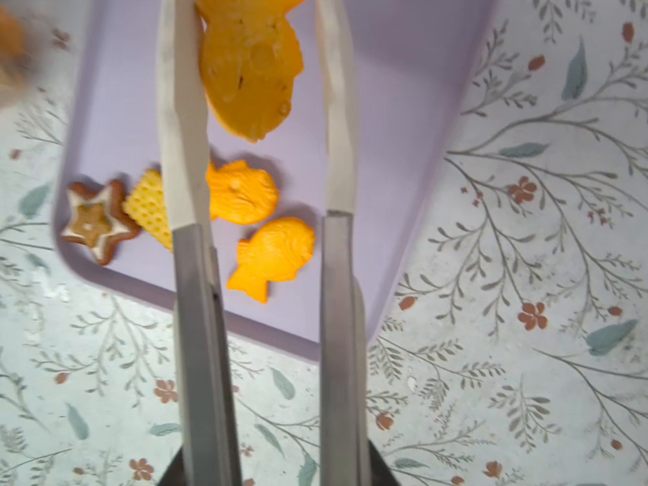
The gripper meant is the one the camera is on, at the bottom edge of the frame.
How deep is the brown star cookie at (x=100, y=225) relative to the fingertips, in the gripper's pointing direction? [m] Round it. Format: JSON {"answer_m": 0.15}
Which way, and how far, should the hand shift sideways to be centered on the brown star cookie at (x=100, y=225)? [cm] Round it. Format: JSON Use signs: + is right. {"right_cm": -11}
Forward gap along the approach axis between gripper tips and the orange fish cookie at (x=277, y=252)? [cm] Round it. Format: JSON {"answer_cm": 14}
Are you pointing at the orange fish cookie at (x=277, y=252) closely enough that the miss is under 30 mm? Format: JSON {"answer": true}
